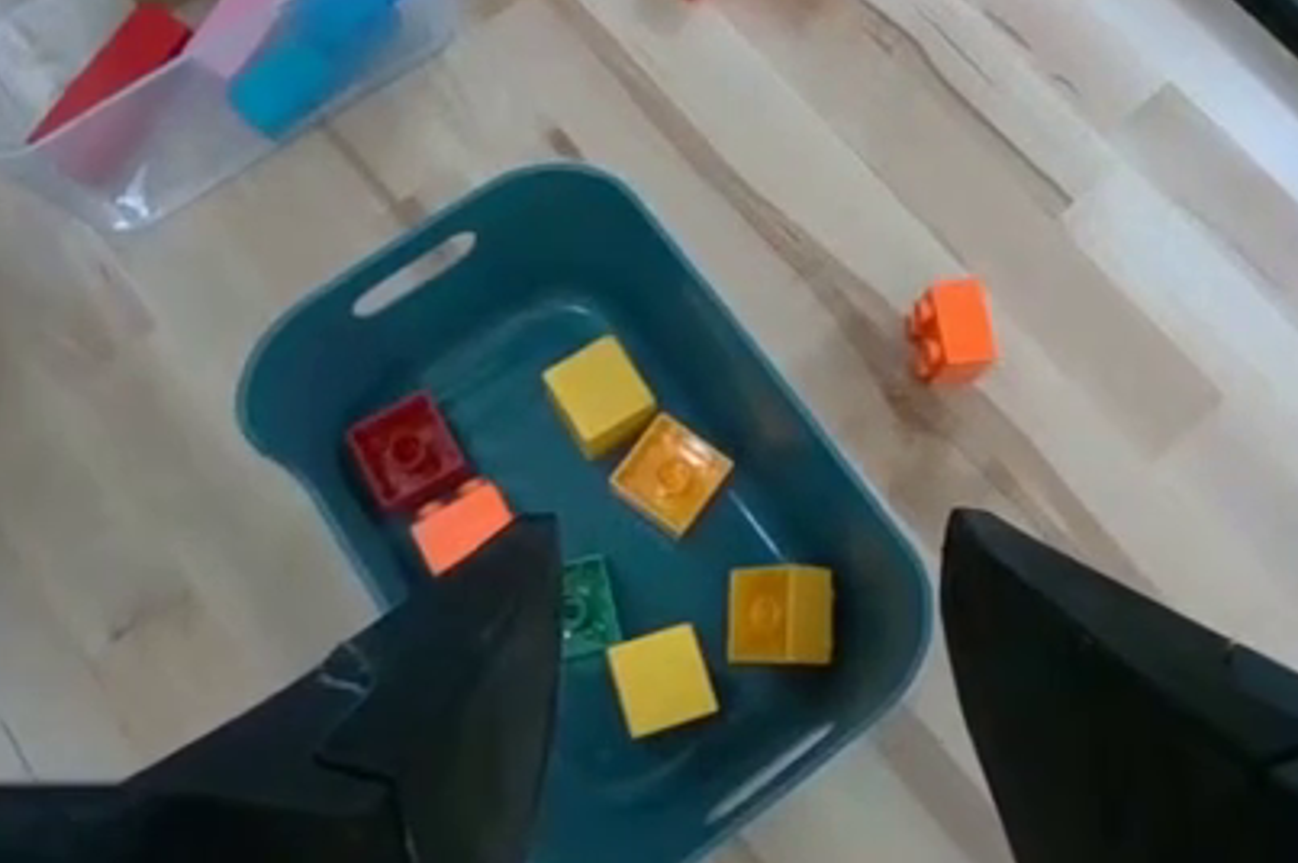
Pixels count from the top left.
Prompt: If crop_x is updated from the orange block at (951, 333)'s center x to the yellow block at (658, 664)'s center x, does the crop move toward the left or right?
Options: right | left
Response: left

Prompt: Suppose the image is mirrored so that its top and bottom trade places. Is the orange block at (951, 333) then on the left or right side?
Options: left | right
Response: right

